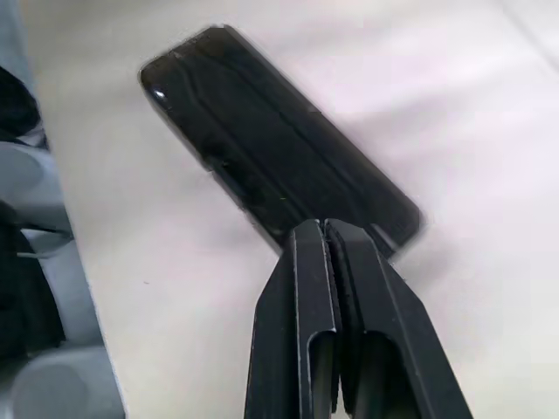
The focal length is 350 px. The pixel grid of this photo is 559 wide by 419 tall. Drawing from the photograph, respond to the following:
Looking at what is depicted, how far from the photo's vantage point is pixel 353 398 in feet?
0.209

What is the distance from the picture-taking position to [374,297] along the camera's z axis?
6.2cm

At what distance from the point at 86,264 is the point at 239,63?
168mm

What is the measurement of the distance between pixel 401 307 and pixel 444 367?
0.037 ft

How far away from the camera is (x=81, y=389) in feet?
1.246

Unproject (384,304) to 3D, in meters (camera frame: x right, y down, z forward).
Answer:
(0.020, 0.017, 0.061)

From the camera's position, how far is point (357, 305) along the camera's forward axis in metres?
0.061

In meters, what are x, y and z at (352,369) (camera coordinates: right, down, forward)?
(0.014, 0.029, 0.061)

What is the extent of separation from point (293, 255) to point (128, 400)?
0.155 metres

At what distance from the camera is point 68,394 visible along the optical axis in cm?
36.8

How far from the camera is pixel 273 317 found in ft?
0.204

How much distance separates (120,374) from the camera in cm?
18.1

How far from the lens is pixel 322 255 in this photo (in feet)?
0.237

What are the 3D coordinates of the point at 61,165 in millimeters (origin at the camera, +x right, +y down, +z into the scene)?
(-150, -31, 241)

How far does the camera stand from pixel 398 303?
0.205 ft
